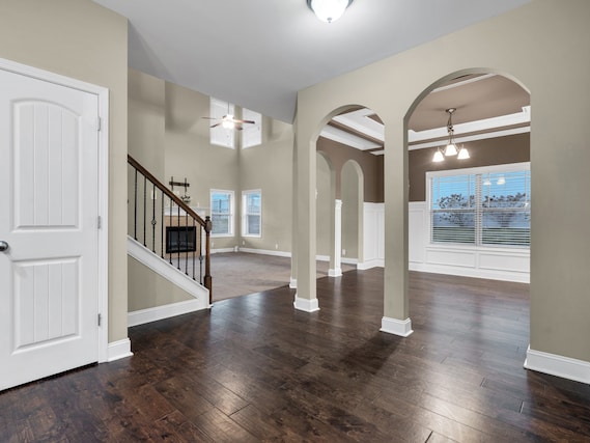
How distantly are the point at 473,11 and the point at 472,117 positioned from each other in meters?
3.12

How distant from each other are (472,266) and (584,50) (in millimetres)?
4745

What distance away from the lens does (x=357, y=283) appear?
5542 millimetres

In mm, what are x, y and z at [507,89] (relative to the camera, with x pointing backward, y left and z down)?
(-4052, -2714, -1686)

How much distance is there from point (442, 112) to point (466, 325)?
324cm

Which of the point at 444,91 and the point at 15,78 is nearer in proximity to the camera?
the point at 15,78

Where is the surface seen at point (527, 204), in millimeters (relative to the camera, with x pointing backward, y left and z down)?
(-5757, -4204, -299)

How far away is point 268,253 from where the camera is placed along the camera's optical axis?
9643 mm

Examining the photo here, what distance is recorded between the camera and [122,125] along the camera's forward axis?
251 cm

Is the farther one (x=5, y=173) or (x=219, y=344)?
(x=219, y=344)

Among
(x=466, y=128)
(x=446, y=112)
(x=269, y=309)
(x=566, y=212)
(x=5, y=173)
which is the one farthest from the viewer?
(x=466, y=128)

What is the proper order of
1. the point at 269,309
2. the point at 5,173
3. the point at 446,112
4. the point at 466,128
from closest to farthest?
the point at 5,173 → the point at 269,309 → the point at 446,112 → the point at 466,128

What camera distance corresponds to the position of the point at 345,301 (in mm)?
4375

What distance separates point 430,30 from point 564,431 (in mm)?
3007

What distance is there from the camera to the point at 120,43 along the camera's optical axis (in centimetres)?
248

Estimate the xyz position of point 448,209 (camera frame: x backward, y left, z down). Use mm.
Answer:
(-6617, -3224, -260)

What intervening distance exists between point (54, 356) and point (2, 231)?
0.96m

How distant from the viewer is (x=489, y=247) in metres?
6.04

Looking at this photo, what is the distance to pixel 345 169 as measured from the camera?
782 centimetres

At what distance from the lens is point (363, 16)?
100 inches

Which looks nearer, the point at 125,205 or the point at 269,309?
the point at 125,205

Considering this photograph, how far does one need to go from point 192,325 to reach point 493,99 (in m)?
4.92

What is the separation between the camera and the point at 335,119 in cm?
520
